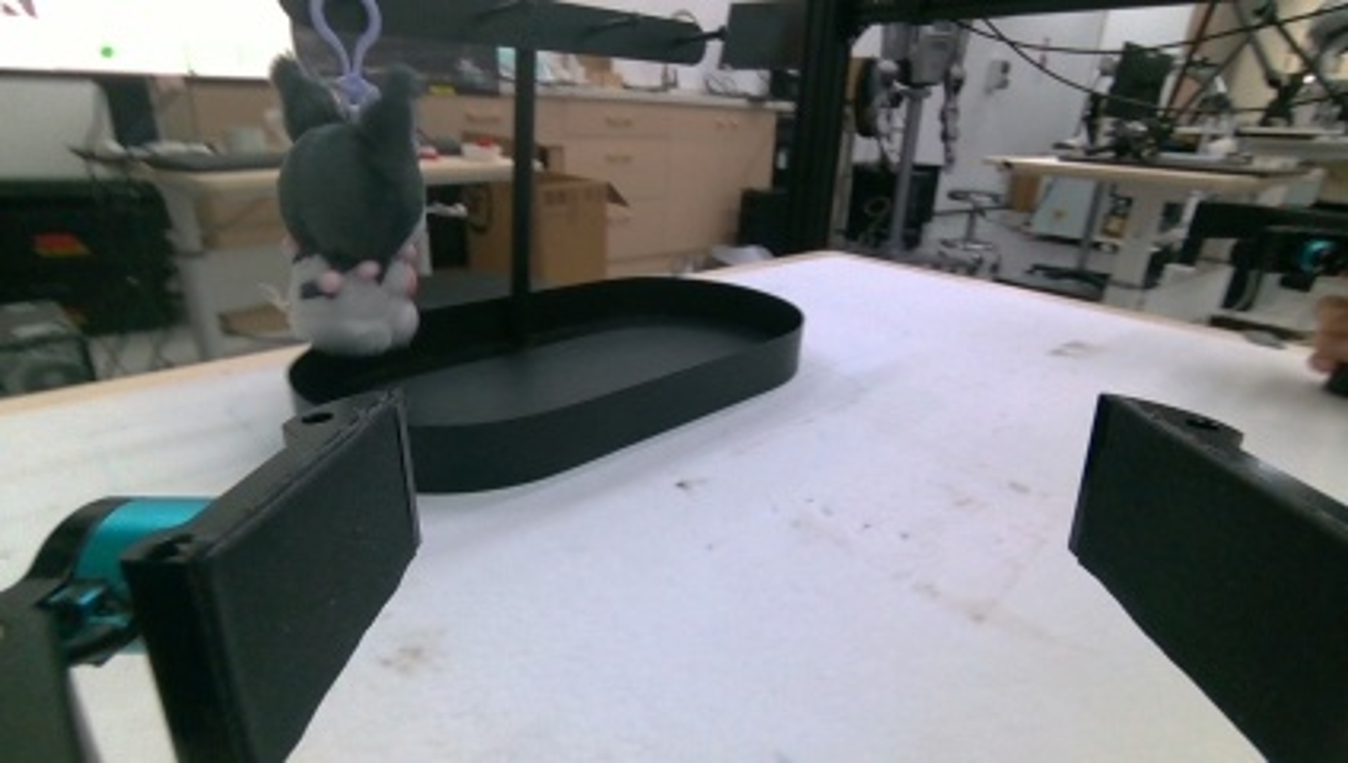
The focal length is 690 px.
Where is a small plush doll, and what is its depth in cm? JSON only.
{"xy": [354, 192], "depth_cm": 30.9}
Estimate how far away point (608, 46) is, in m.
0.383
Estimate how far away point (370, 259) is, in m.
0.322
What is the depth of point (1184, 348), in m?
0.508
